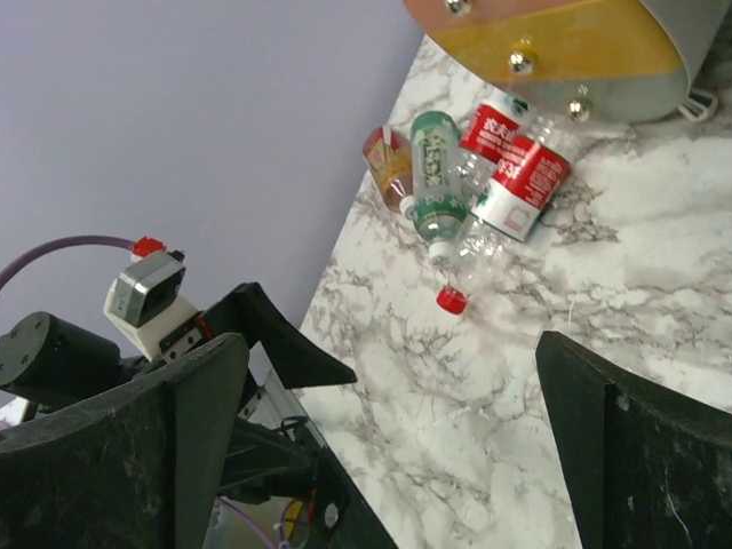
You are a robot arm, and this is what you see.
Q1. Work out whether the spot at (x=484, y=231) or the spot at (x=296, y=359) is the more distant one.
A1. the spot at (x=484, y=231)

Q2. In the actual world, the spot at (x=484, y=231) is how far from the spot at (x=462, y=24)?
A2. 20.8 centimeters

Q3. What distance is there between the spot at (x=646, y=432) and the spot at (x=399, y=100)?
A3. 86.3 centimeters

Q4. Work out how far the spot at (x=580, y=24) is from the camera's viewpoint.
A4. 31.5 centimeters

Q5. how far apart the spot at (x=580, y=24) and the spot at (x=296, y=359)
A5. 32.9 centimeters

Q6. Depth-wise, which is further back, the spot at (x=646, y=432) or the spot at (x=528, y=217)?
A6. the spot at (x=528, y=217)

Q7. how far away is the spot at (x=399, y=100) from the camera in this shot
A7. 87.3 centimeters

